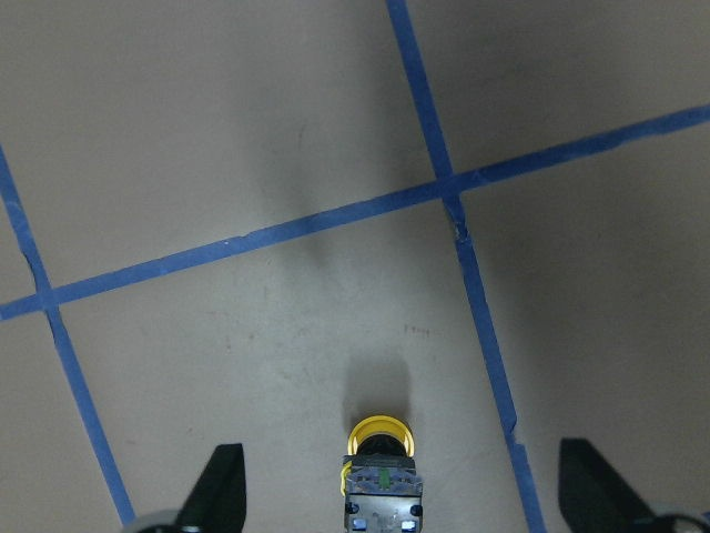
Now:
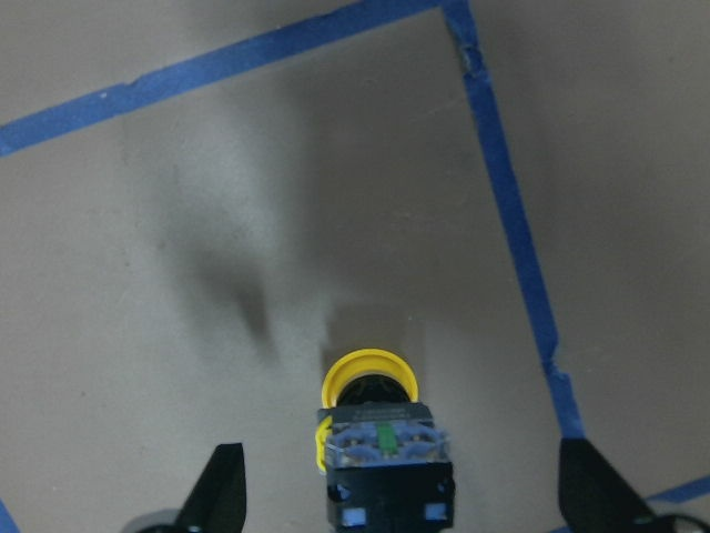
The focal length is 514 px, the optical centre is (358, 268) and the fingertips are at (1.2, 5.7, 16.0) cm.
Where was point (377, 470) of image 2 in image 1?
[376, 497]
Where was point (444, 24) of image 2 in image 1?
[443, 209]
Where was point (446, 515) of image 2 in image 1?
[414, 528]
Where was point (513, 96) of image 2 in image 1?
[488, 255]
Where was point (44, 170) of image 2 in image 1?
[185, 285]
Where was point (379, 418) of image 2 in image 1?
[382, 465]
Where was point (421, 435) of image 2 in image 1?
[405, 478]
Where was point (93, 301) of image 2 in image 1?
[205, 369]
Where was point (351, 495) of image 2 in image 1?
[358, 510]
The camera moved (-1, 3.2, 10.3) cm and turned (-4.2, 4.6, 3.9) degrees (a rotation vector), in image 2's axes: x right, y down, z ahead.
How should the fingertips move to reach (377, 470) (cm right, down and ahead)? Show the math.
Same point in image 1: (376, 497)
Lens distortion: small
With the camera's turn undone = (376, 497) rotated by (4.2, -4.6, -3.9) degrees = (349, 453)
Disparity in x = 349 - 377 = -28 px
Pixels from centre = 349 - 358 = -9 px
Depth = (focal length * move right - pixels from centre * move ahead) / disparity = (514 * (-1) - (-9) * 10.3) / (-28) = (-514 - (-92.7)) / (-28) = -421.3 / (-28) = 15.0 cm
Right of the camera = (x - centre x) * depth / focal length = (377 - 358) * 15.0 / 514 = 0.6 cm
Down from the camera = (y - centre y) * depth / focal length = (470 - 268) * 15.0 / 514 = 5.9 cm
From the fingertips = (right, down, depth) - fingertips = (0.6, 5.9, 15.0) - (1.2, 5.7, 16.0) = (-0.6, 0.2, -1.0) cm
Is that point where the fingertips would close? yes
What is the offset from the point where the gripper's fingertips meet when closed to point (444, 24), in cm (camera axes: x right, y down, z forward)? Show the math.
Same point in image 1: (443, 209)
Lens distortion: small
With the camera's turn undone = (443, 209) rotated by (4.2, -4.6, -3.9) degrees = (396, 167)
Disparity in y = 167 - 24 = 143 px
Pixels from centre = 167 - 268 = -101 px
Depth = (focal length * move down - pixels from centre * move ahead) / disparity = (514 * 3.2 - (-101) * 10.3) / 143 = (1644.8 - (-1040.3)) / 143 = 2685.1 / 143 = 18.8 cm
Right of the camera = (x - centre x) * depth / focal length = (444 - 358) * 18.8 / 514 = 3.1 cm
Down from the camera = (y - centre y) * depth / focal length = (24 - 268) * 18.8 / 514 = -8.9 cm
From the fingertips = (right, down, depth) - fingertips = (3.1, -8.9, 18.8) - (1.2, 5.7, 16.0) = (1.9, -14.6, 2.8) cm
Is that point where the fingertips would close? no
